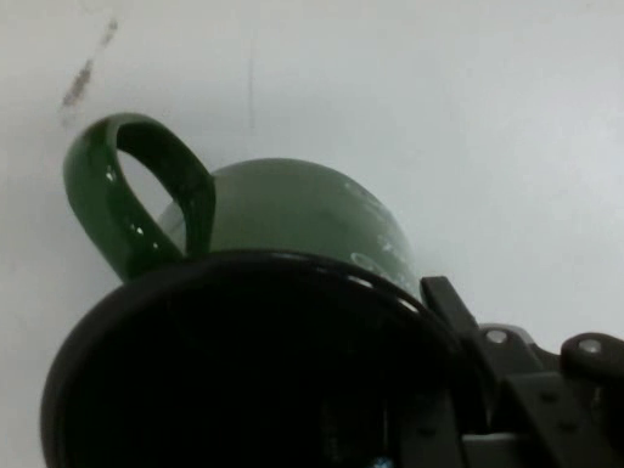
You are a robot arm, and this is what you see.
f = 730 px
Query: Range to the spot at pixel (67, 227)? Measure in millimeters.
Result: That's 311 millimeters.
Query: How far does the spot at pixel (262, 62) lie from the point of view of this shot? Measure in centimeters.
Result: About 29.2 centimeters from the camera.
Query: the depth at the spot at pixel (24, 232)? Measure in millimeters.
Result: Looks like 312 millimeters.
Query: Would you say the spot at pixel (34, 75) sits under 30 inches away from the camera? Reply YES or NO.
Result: YES.
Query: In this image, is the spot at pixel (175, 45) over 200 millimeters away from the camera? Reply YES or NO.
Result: YES.
